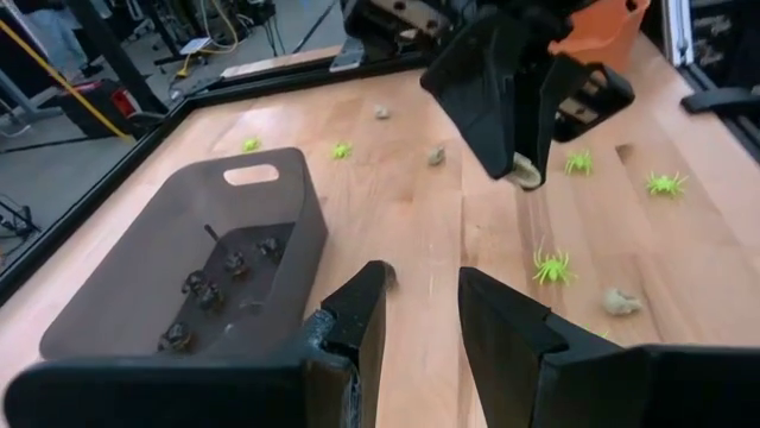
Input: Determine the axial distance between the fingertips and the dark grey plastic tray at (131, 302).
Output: 159 mm
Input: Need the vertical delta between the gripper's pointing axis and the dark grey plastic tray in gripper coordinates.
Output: Down by 108 mm
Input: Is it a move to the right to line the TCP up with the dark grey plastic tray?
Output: No
